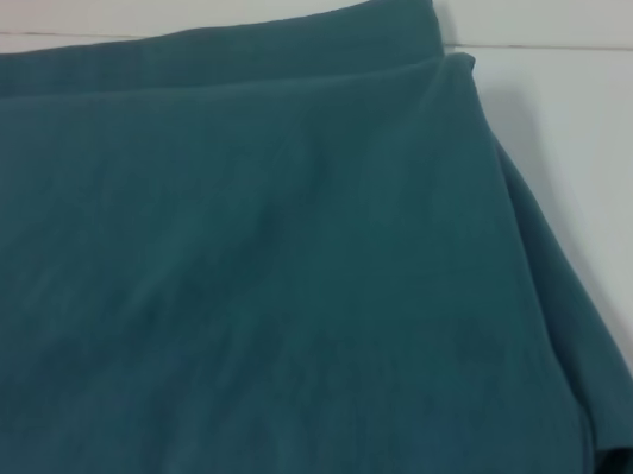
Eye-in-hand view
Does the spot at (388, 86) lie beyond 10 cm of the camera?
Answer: yes
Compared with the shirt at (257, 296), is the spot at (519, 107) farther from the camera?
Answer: yes
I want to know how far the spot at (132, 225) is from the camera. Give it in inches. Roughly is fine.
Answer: 11 in
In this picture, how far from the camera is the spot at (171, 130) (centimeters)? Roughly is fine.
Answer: 29 cm
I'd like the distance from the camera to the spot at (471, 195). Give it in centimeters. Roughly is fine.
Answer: 24 cm
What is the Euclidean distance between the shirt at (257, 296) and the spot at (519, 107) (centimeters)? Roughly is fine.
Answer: 13 cm
